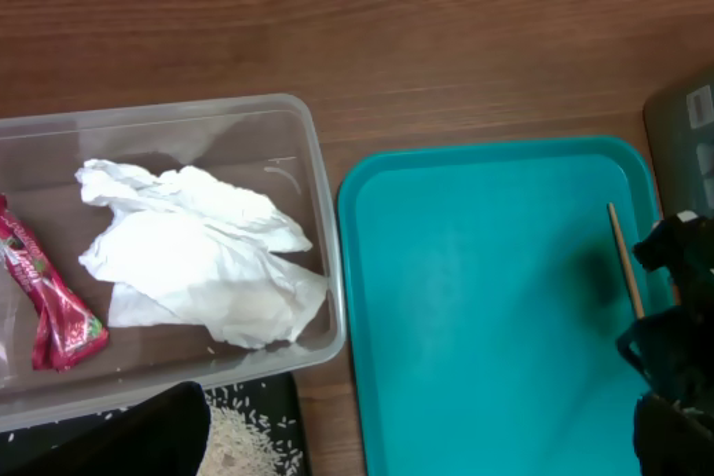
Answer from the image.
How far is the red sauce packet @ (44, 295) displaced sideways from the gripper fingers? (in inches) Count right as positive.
-11.0

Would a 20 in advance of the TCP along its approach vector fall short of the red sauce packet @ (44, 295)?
No.

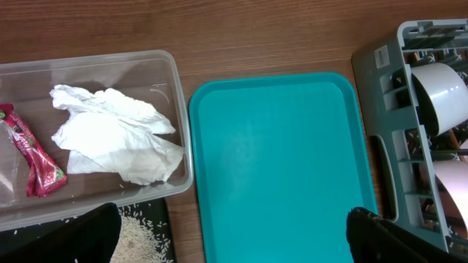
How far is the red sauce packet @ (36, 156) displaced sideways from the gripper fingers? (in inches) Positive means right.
-10.8

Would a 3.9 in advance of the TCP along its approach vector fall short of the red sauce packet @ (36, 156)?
Yes.

